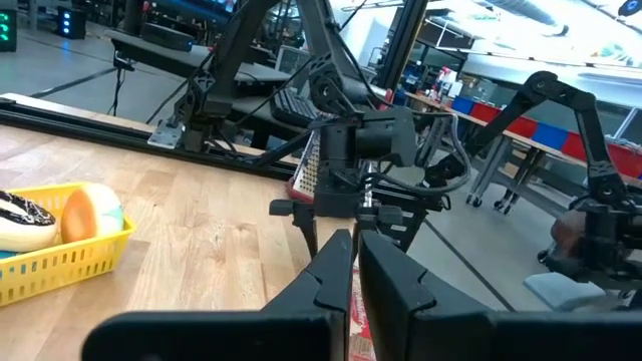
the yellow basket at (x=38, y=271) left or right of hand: left
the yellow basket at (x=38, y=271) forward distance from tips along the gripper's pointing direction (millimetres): 137
